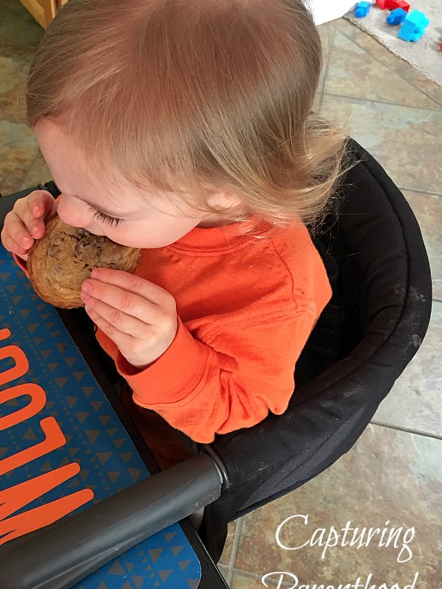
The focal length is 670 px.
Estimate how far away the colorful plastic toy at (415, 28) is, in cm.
216.4
